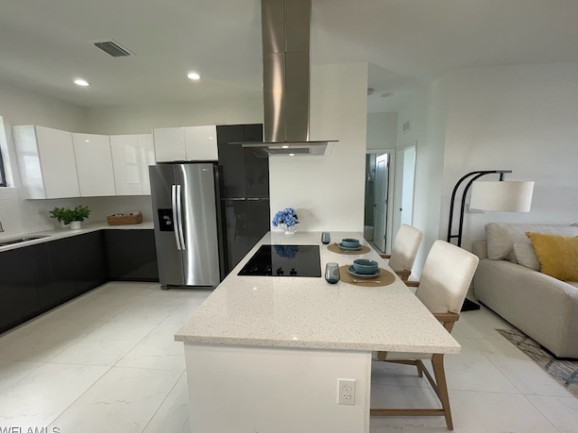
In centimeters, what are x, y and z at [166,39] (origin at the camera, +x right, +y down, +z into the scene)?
(-104, -151, 214)

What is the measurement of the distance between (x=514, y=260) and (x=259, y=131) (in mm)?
3257

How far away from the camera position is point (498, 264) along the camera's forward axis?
2647 mm

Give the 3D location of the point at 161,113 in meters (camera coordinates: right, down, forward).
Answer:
(-2.02, -1.62, 3.97)

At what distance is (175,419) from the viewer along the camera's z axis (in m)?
1.57

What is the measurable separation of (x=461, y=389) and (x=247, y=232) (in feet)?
8.68

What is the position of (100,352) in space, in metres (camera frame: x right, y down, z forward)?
(-1.66, 1.20, 2.21)

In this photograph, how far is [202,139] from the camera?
11.1ft

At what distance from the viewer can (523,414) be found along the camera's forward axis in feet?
5.08

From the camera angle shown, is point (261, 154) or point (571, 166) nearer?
point (261, 154)

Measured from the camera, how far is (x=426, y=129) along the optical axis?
3.46 m

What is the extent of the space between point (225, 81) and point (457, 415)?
376cm

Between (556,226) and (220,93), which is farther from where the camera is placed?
(220,93)

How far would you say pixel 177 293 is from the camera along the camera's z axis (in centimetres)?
342

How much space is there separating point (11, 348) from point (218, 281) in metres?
1.96

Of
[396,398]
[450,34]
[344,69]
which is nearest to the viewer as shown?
[396,398]

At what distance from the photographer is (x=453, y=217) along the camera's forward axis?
9.96 ft

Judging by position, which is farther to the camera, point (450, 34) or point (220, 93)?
point (220, 93)

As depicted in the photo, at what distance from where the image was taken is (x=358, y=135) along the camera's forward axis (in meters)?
2.75

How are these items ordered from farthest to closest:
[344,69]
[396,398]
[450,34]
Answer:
[344,69] → [450,34] → [396,398]

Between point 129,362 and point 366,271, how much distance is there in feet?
6.81

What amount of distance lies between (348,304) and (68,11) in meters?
2.69

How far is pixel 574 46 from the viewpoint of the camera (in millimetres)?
2353
